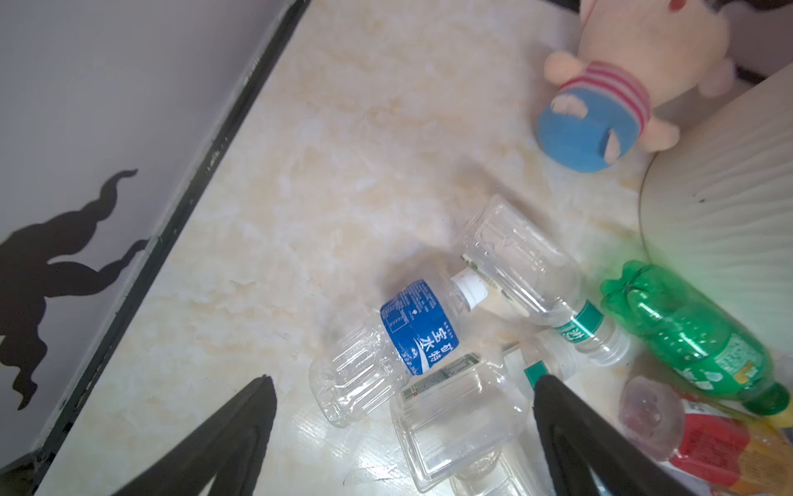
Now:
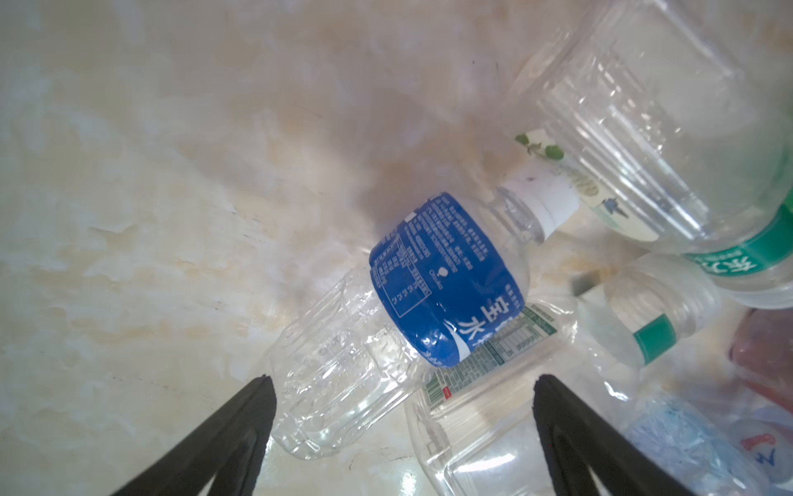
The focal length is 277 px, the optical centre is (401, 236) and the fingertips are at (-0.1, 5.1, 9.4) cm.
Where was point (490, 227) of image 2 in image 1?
[439, 295]
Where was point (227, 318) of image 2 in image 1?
[288, 345]
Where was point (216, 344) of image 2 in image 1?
[276, 363]
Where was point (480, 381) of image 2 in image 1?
[434, 387]
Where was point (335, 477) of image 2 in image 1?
[331, 490]
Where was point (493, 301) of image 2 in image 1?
[437, 329]
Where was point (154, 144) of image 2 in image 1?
[278, 241]
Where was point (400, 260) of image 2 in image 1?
[396, 306]
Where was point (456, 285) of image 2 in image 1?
[419, 317]
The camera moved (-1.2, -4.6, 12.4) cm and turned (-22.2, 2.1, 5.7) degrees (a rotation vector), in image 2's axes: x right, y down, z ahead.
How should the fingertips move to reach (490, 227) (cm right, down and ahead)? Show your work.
Match in image 1: (439, 295)
Lens distortion: small
With the camera's turn undone = (439, 295) rotated by (22.2, -2.1, -5.7) degrees = (429, 183)
Parallax in x = 429 − 490 = -61 px
Pixels from centre = 429 − 401 = 28 px
Depth = (focal length × move right − pixels from centre × move ahead) / parallax = (277 × (-1.2) − 28 × 12.4) / (-61) = (-332.4 − 347.2) / (-61) = -679.6 / (-61) = 11.1 cm
Right of the camera = (x − centre x) × depth / focal length = (490 − 401) × 11.1 / 277 = 3.6 cm
Down from the camera = (y − centre y) × depth / focal length = (227 − 236) × 11.1 / 277 = -0.4 cm
Offset = (right, down, depth) − fingertips = (3.6, -0.4, 11.1) − (-0.1, 5.1, 9.4) = (3.7, -5.5, 1.7) cm
Would closing now pinch that exact spot? no
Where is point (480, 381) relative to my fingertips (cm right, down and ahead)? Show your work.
Match in image 1: (434, 387)
Lens distortion: small
With the camera's turn undone = (434, 387) rotated by (22.2, -2.1, -5.7) degrees = (429, 264)
Parallax in y = 264 − 381 = -117 px
Pixels from centre = 264 − 236 = 28 px
Depth = (focal length × move down − pixels from centre × move ahead) / parallax = (277 × (-4.6) − 28 × 12.4) / (-117) = (-1274.2 − 347.2) / (-117) = -1621.4 / (-117) = 13.9 cm
Right of the camera ≈ 4.0 cm
Down from the camera ≈ 6.8 cm
Offset = (right, down, depth) − fingertips = (4.0, 6.8, 13.9) − (-0.1, 5.1, 9.4) = (4.1, 1.7, 4.5) cm
Would closing now pinch that exact spot? no
